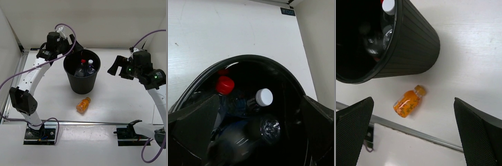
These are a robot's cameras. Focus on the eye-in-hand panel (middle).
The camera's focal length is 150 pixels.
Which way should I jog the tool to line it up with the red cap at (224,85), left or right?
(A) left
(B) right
(A)

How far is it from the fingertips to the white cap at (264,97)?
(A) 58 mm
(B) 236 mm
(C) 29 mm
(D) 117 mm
(D)

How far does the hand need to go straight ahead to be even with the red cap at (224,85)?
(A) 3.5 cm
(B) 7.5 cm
(B)

